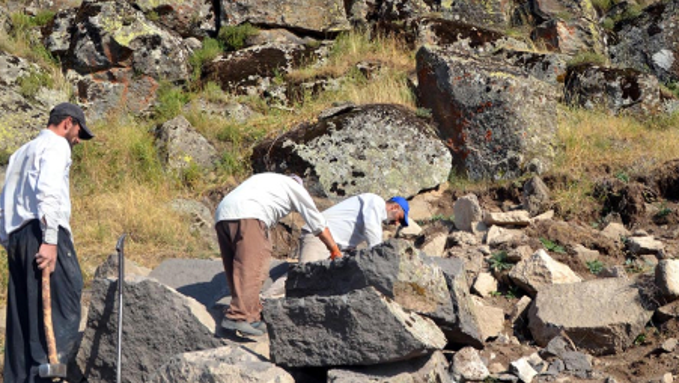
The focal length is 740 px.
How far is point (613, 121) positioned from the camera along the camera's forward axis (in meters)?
10.8

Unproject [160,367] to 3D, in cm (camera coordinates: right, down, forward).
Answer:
(-113, 111, 475)

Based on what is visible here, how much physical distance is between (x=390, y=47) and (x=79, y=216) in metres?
6.62

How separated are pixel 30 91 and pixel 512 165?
7304 mm

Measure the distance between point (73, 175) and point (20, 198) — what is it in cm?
587

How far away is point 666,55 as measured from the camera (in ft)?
44.0

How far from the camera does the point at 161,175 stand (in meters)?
10.1

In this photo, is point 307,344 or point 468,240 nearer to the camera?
point 307,344

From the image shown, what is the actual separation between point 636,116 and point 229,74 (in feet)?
21.6

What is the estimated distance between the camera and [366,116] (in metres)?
10.2

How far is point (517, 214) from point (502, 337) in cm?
238

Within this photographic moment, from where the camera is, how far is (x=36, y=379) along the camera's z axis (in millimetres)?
4443

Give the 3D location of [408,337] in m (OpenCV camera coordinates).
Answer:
(0.41, 0.85, 4.31)

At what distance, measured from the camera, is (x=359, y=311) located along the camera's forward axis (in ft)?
14.5

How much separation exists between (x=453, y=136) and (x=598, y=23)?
592cm

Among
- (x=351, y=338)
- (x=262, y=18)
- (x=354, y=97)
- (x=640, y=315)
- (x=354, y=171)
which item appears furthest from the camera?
(x=262, y=18)

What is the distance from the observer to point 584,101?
11539mm

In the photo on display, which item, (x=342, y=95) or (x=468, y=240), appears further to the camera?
(x=342, y=95)

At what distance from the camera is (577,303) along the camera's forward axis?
5.94m

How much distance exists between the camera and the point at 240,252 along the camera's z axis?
5.12 metres

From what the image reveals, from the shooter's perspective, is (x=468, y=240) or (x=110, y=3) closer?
(x=468, y=240)

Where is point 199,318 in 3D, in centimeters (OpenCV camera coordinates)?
(-93, 85, 498)

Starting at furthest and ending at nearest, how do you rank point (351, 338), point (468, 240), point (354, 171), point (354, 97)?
point (354, 97) → point (354, 171) → point (468, 240) → point (351, 338)
